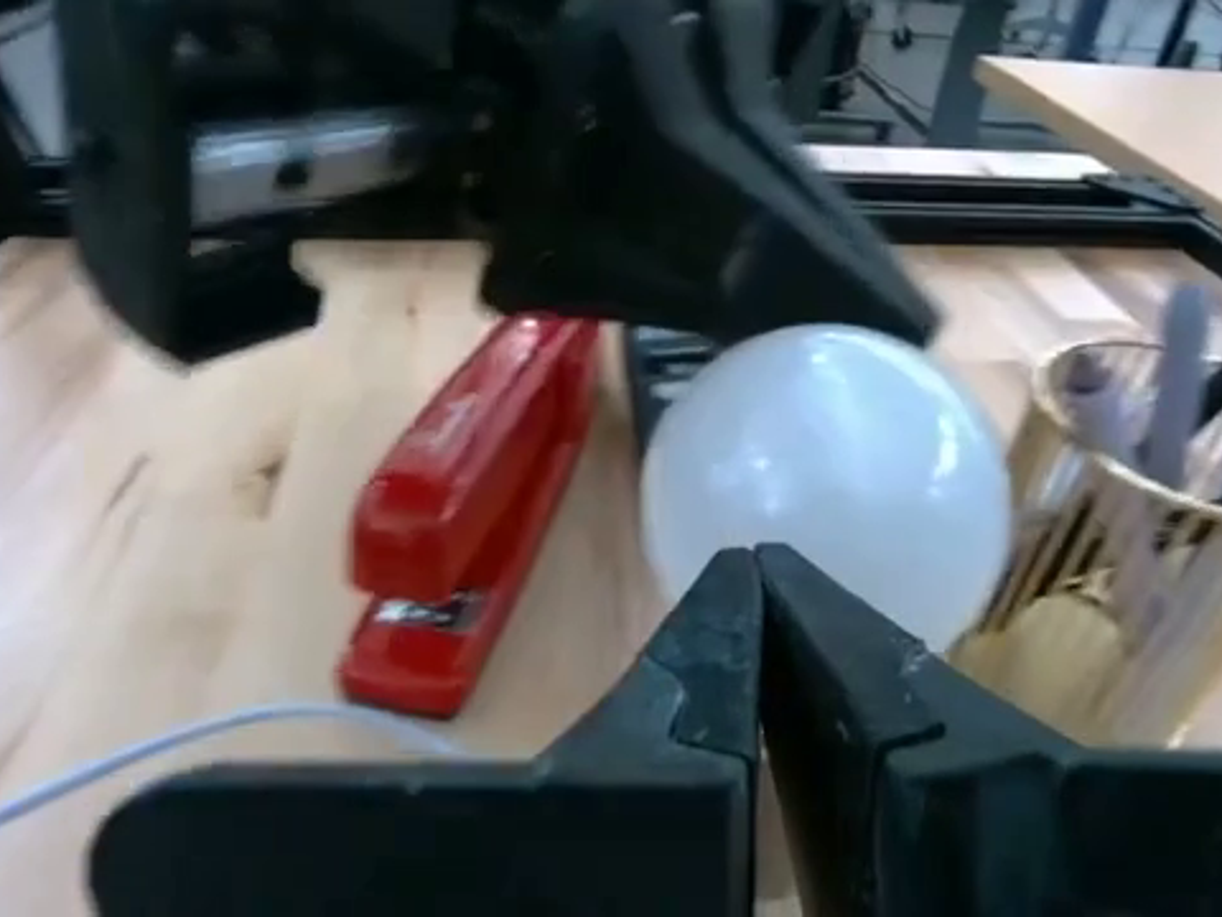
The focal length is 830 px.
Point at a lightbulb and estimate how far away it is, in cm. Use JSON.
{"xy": [823, 449], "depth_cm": 12.3}
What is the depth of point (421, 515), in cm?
22.2
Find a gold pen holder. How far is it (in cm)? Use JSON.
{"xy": [1151, 574], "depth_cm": 20.2}
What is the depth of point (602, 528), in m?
0.303
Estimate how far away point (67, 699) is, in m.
0.232
